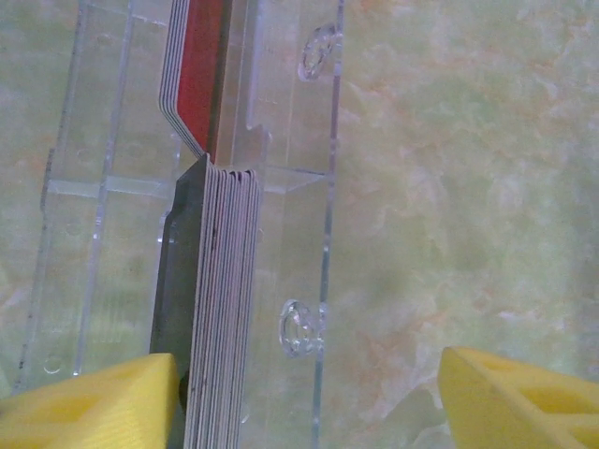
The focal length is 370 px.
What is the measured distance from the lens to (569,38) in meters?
0.31

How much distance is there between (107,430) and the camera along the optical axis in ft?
0.21

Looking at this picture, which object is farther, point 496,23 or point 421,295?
point 496,23

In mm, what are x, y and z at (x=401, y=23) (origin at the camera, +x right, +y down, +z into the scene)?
(69, -140, 251)

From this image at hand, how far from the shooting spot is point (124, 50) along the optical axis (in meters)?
0.19

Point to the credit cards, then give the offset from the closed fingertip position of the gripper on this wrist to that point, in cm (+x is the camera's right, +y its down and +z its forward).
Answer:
(220,309), offset (-2.3, -1.4, 0.3)

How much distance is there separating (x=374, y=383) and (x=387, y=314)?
4.1 centimetres

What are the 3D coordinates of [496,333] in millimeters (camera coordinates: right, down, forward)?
(134, 75, 250)

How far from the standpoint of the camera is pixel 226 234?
97mm

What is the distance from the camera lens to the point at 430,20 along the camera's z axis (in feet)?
0.85

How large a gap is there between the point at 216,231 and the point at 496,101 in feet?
0.86

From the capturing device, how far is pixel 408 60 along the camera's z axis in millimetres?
250

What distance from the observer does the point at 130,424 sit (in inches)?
2.78

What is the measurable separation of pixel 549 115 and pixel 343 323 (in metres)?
0.24

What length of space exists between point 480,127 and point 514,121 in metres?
0.04

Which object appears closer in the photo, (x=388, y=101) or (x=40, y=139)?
(x=40, y=139)

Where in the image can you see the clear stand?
[290, 140]

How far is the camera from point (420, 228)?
0.781 feet

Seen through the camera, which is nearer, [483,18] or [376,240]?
[376,240]
